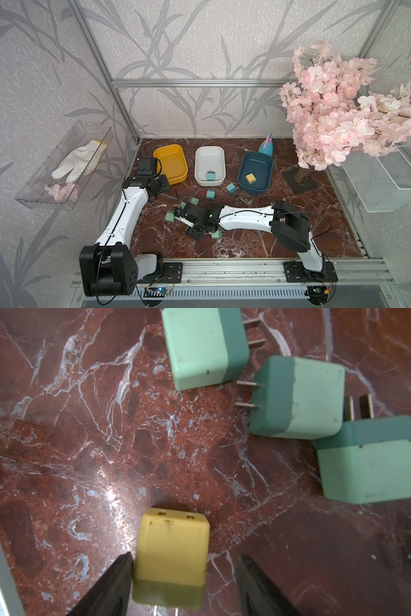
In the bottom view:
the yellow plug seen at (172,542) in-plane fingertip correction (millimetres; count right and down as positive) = (-7, -9)
